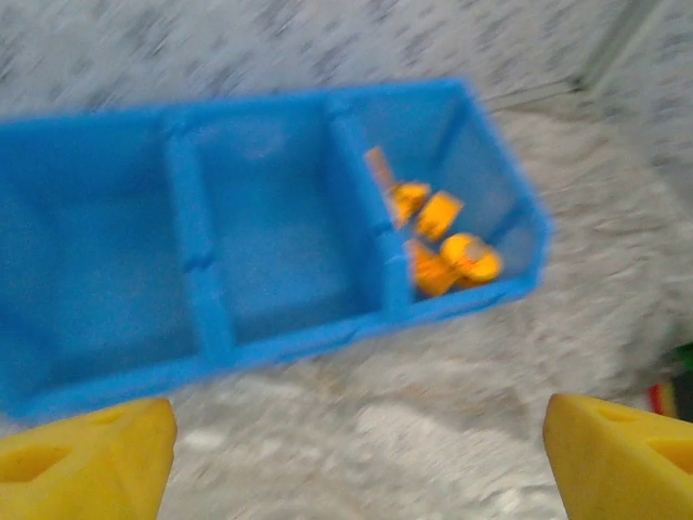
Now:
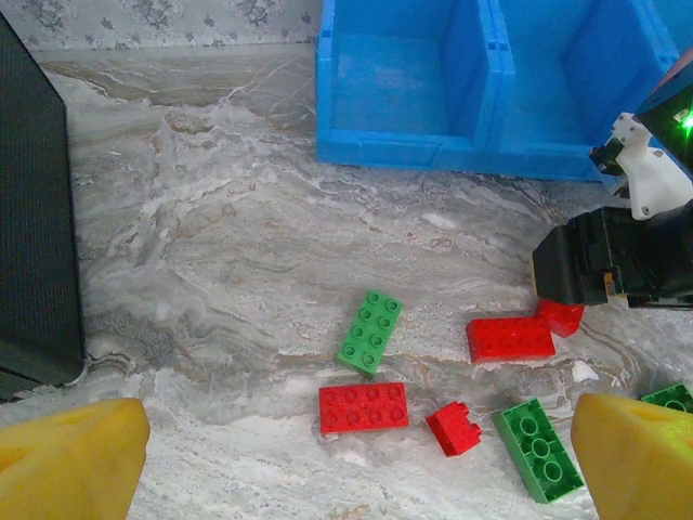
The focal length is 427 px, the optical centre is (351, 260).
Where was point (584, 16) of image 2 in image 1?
[322, 148]
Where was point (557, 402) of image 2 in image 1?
out of view
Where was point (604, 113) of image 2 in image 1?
[357, 260]
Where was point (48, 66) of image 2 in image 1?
out of view
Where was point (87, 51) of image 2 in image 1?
out of view
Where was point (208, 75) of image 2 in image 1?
out of view
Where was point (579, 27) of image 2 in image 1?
[322, 156]
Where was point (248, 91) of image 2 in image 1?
out of view
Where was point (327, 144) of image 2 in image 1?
[24, 420]
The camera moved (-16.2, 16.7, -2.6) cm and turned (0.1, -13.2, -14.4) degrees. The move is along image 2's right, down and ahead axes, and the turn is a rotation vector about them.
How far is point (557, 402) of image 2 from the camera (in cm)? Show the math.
Match in image 1: out of view, so can't triangulate
Depth ≈ 33.8 cm
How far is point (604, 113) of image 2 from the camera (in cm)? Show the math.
Match in image 1: (357, 260)
Lens distortion: small
With the camera's turn undone = (357, 260) rotated by (-0.1, 13.2, 14.4) degrees = (456, 275)
Parallax in y = 275 - 113 = 162 px
Pixels from centre = 275 - 260 = 15 px
Depth = (focal length · move down - pixels from centre · move ahead) / parallax = (427 · 16.7 - 15 · (-2.6)) / 162 = (7130.9 - (-39)) / 162 = 7169.9 / 162 = 44.3 cm
